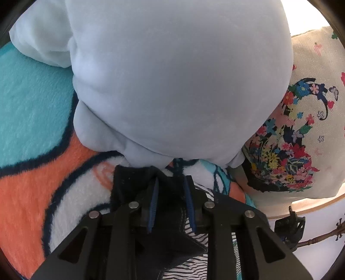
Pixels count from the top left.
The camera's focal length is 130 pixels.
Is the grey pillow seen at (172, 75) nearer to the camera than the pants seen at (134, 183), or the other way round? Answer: the grey pillow
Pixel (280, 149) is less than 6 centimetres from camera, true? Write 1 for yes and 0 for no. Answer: 0
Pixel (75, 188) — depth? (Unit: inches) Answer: 3.1 inches
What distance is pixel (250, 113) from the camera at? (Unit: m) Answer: 0.080 metres
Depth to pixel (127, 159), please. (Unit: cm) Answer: 11.9 centimetres
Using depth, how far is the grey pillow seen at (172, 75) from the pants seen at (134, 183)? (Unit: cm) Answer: 8.6 centimetres
